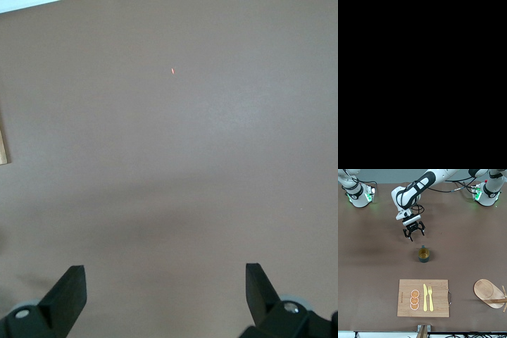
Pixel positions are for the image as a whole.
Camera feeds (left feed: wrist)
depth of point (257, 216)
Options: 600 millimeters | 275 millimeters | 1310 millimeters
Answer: 600 millimeters
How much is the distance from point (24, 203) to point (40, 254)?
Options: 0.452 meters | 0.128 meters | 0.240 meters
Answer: 0.128 meters
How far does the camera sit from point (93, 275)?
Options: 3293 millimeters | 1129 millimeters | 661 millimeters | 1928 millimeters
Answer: 661 millimeters
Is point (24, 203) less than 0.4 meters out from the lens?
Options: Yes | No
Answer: No
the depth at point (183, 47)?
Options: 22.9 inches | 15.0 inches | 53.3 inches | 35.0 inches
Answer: 22.9 inches
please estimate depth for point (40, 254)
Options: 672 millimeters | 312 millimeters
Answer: 672 millimeters
